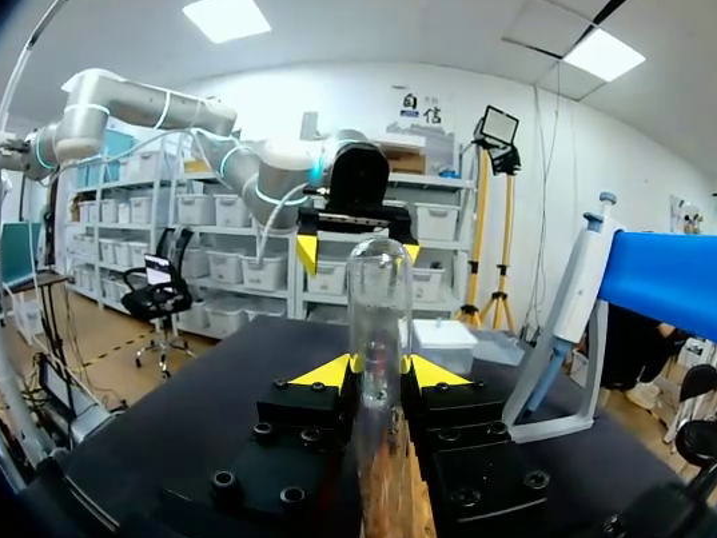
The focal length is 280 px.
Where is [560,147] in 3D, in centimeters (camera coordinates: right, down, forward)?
(193.2, -116.7, 202.4)

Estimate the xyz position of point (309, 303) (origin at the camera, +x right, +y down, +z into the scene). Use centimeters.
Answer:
(-37.9, 26.5, 212.7)

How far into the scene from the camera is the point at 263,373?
44.0cm

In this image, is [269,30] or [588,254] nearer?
[588,254]

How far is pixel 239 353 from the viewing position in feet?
1.64

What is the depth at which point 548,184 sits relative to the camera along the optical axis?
2.09 metres

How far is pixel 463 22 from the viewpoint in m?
1.36

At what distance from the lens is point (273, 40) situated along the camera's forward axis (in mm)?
1796

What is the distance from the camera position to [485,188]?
1.60m

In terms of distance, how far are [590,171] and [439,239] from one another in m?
1.98

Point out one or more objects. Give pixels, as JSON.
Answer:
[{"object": "test tube", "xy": [379, 305]}]

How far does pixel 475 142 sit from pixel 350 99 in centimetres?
127.4

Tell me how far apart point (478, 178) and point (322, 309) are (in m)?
1.46

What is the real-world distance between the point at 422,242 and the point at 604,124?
2.67 metres

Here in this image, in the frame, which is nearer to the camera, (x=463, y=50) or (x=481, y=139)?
(x=481, y=139)

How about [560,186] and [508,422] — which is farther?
[560,186]

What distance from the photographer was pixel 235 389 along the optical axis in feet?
1.23

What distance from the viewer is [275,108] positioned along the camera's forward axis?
225.7 cm
